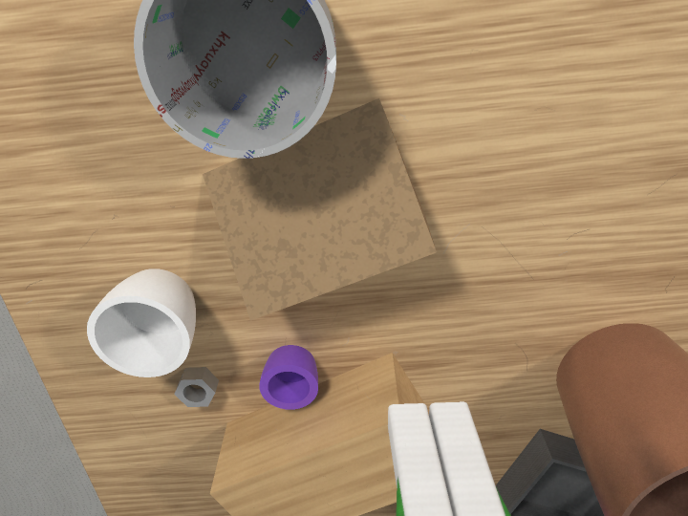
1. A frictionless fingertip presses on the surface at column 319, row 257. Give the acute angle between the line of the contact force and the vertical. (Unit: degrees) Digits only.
34
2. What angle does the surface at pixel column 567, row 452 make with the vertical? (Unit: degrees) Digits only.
0
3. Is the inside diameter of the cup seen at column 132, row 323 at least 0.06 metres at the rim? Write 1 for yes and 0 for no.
0
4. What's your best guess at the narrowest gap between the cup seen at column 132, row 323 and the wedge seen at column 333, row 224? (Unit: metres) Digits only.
0.03
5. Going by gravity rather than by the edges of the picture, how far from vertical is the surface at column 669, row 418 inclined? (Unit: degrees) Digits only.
2
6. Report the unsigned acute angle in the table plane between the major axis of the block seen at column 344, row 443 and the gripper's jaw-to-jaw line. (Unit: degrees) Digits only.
28
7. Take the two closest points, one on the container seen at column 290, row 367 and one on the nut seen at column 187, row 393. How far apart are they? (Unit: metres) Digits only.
0.03
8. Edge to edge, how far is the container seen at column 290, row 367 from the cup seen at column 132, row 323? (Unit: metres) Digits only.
0.04
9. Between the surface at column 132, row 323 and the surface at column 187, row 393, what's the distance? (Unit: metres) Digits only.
0.05
